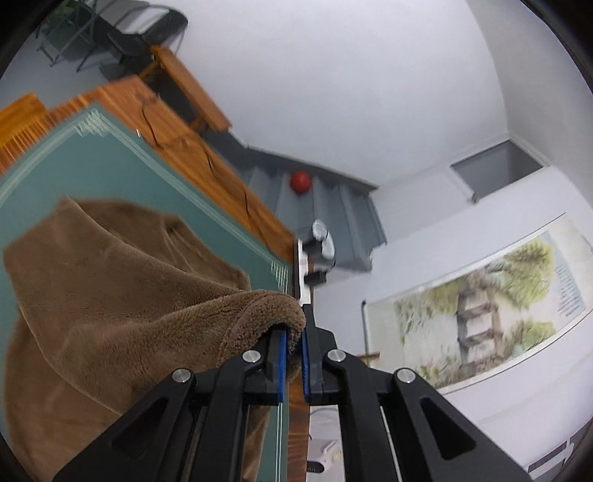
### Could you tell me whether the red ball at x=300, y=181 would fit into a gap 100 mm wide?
No

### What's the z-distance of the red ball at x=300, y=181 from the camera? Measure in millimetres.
It's about 1991 mm away.

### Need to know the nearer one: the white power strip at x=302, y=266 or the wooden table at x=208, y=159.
The nearer one is the wooden table.

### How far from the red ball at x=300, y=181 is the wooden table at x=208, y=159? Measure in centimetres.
148.0 cm or so.

